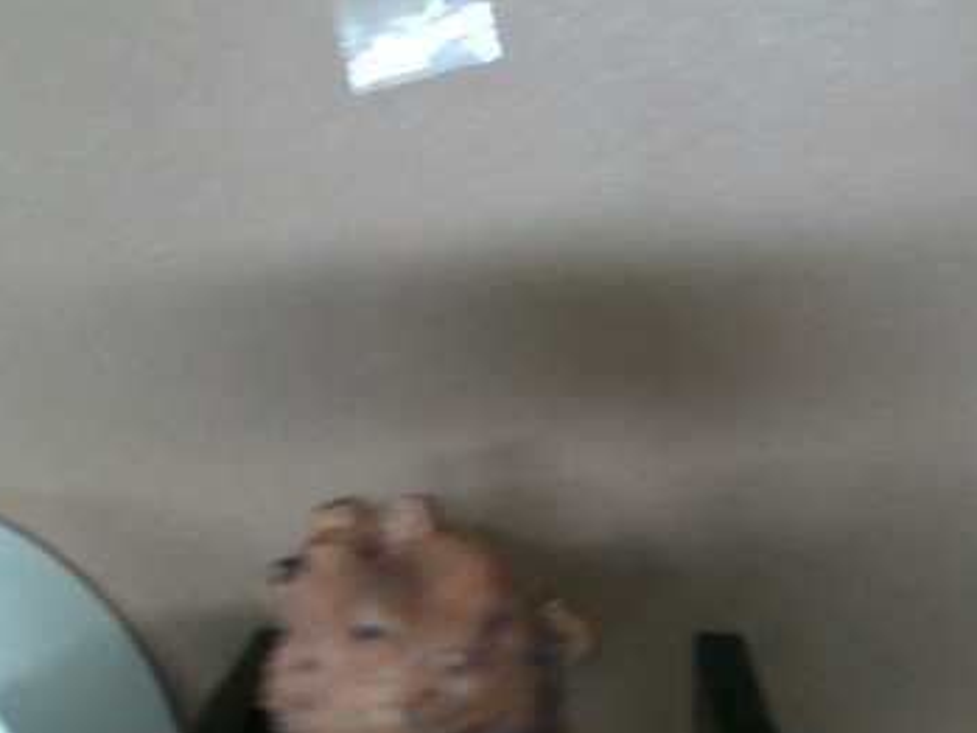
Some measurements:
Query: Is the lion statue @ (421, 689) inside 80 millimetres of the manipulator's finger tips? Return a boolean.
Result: True
